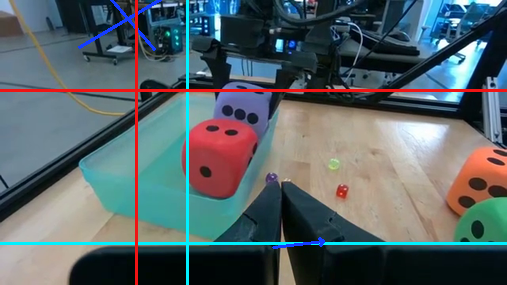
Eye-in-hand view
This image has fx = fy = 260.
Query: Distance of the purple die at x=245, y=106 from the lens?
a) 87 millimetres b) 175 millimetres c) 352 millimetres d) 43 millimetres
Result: c
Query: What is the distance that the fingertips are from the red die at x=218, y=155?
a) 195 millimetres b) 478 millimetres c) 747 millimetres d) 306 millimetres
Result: a
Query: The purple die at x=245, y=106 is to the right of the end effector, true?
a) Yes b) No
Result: b
